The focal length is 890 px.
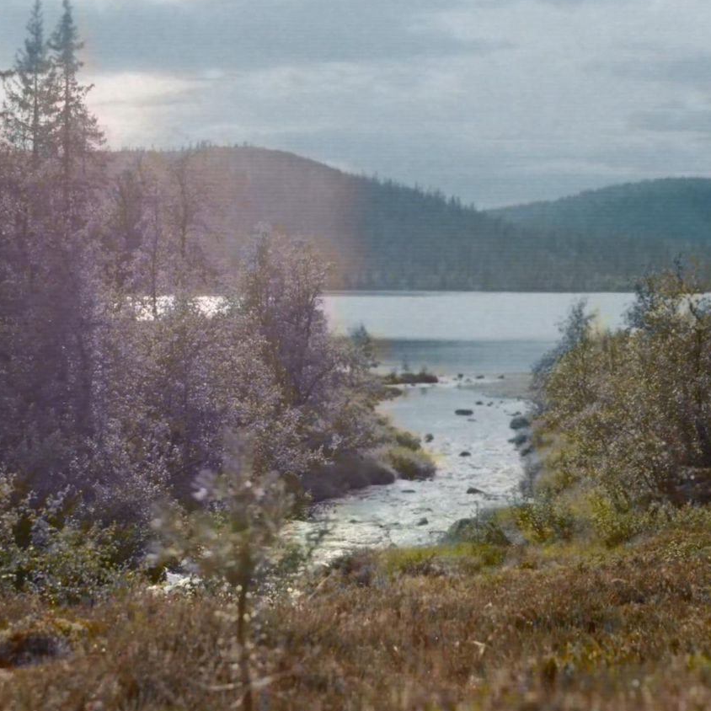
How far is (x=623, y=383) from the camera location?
22202 millimetres

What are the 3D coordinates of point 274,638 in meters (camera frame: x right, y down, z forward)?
(-0.59, 2.04, 6.40)

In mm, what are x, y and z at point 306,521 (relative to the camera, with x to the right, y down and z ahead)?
(-1375, 4649, 24796)

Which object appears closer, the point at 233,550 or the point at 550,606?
the point at 233,550

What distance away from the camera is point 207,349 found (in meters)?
22.9

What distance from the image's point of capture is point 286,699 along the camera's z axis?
200 inches

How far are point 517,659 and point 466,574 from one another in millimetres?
8462

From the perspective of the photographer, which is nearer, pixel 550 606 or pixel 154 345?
pixel 550 606

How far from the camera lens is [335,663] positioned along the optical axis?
581cm

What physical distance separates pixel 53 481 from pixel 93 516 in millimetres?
1326

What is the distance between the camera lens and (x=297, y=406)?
109 ft

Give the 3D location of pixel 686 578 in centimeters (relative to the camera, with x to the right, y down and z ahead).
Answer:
(341, 230, 906)

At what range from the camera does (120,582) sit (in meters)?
10.4

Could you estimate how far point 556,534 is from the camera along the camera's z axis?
63.5 ft

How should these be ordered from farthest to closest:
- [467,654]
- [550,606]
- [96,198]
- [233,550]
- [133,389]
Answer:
[96,198]
[133,389]
[550,606]
[467,654]
[233,550]

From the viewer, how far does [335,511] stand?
1089 inches

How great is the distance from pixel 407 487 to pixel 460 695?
2742cm

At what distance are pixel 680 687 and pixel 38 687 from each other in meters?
4.01

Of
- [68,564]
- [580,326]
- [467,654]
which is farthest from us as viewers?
[580,326]

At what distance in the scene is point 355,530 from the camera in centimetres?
2483

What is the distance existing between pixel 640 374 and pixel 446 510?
26.3ft

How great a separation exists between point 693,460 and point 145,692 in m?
17.7

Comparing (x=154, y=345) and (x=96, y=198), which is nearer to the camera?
(x=154, y=345)
